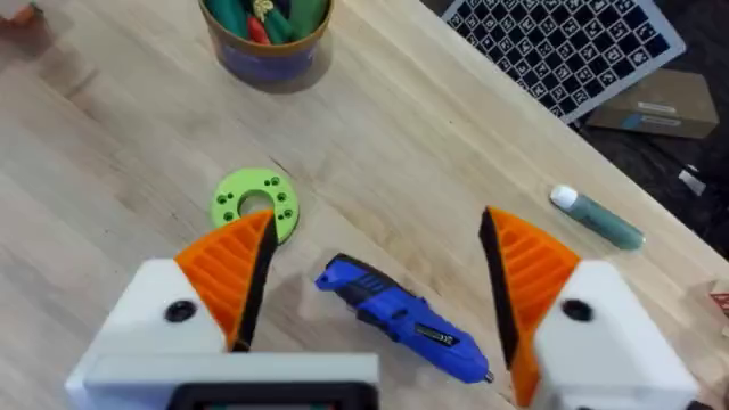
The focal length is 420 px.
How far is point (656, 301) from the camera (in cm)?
56.2
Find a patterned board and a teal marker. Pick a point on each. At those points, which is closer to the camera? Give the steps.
Patterned board: at (559, 46), depth ≈ 145.4 cm
Teal marker: at (598, 216), depth ≈ 54.2 cm
Comparison: 54.2 < 145.4
Closer to the camera: teal marker
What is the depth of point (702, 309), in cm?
57.9
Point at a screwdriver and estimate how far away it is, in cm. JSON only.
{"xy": [406, 325], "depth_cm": 36.5}
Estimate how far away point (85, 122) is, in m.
0.436
